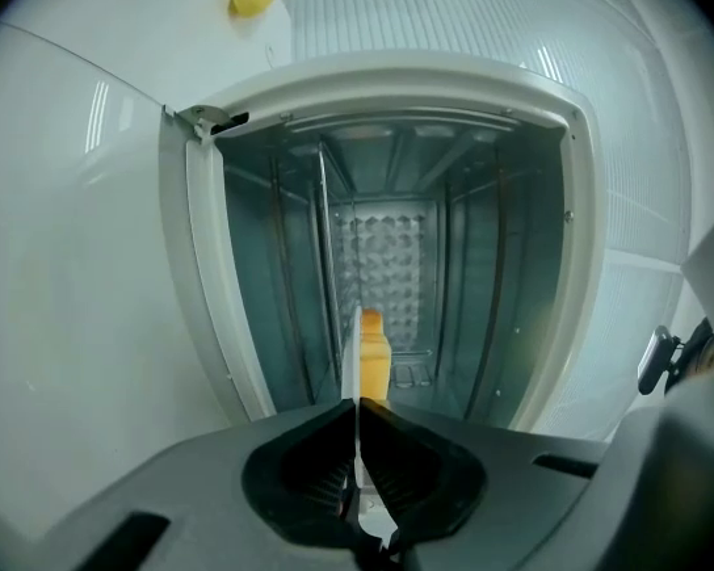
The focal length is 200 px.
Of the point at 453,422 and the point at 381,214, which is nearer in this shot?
the point at 453,422

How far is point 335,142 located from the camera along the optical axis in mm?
126

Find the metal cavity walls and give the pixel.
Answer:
(278,294)

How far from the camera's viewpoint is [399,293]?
351mm

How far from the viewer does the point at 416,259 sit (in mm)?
332

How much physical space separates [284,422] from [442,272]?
31.2 cm

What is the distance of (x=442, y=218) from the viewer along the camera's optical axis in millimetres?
295

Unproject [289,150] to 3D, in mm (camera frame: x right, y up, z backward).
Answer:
(-48, 99, -125)

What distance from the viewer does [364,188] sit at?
0.265m

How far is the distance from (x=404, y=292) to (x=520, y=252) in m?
0.217

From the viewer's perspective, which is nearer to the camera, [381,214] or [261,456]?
[261,456]

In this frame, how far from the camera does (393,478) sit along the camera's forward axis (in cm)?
6.5

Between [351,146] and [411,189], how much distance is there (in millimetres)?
169

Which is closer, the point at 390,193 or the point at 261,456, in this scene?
the point at 261,456

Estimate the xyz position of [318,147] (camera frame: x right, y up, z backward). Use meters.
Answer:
(-0.028, 0.103, -0.131)

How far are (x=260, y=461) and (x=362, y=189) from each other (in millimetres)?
300

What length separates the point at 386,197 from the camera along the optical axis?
306mm

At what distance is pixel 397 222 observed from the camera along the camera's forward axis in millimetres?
318
